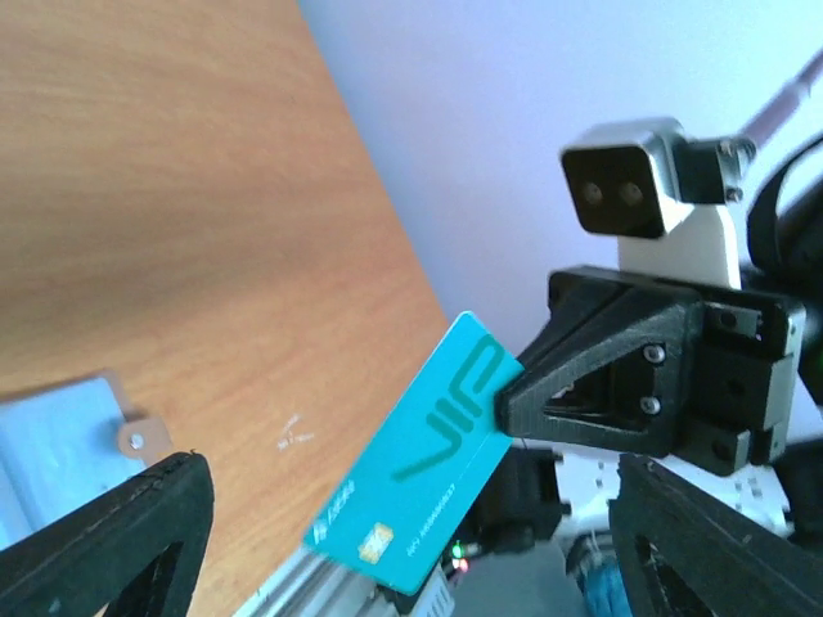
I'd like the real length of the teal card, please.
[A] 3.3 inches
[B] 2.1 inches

[A]

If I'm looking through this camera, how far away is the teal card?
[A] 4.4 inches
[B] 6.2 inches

[B]

